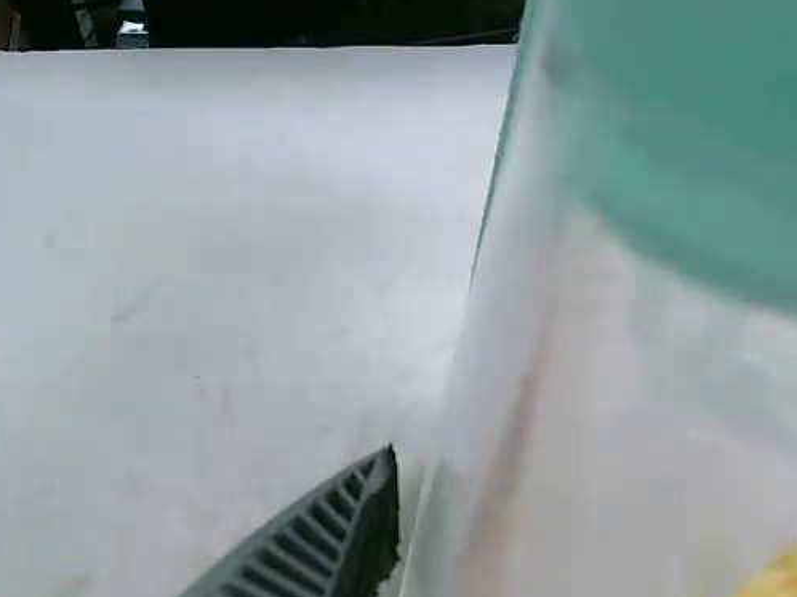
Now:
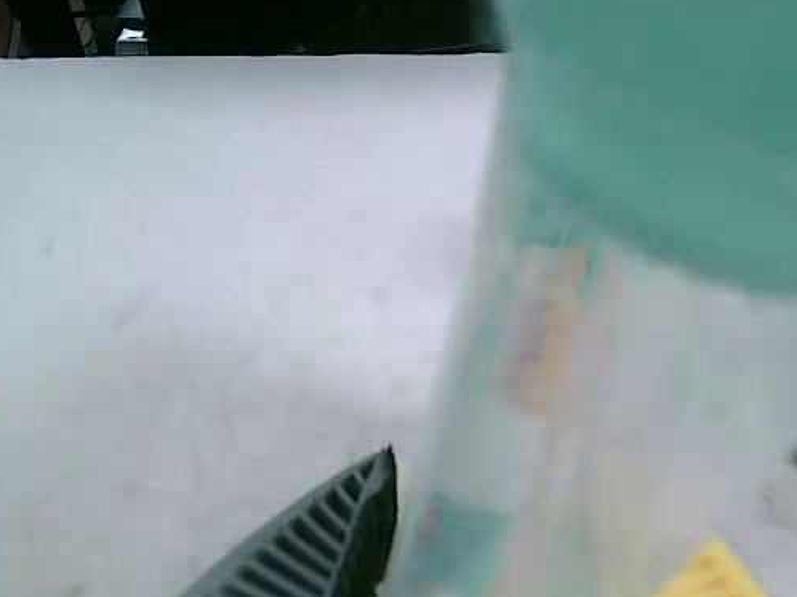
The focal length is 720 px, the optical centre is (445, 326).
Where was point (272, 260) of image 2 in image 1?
[274, 253]
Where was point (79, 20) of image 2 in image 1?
[79, 12]
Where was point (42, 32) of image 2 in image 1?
[42, 25]
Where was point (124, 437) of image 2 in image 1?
[124, 433]
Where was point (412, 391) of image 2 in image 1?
[416, 386]
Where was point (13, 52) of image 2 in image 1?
[13, 44]
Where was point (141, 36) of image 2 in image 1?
[142, 28]
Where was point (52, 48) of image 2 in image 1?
[52, 41]
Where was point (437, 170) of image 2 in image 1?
[441, 163]
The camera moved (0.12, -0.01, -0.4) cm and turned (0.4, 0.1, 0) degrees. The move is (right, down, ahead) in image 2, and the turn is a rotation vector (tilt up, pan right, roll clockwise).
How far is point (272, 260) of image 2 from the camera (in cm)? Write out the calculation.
Match in image 1: (274, 253)
Lens distortion: small
Corrected for the turn = (274, 253) rotated by (-0.4, -0.1, 0) degrees = (273, 258)
Shift in y = 258 − 260 = -2 px, too small to triangulate
Depth ≈ 31.7 cm
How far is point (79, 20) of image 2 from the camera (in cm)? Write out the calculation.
Match in image 1: (79, 12)
Lens distortion: small
Corrected for the turn = (79, 12) rotated by (-0.4, -0.1, 0) degrees = (79, 18)
Shift in y = 18 − 20 = -2 px, too small to triangulate
Depth ≈ 139.0 cm
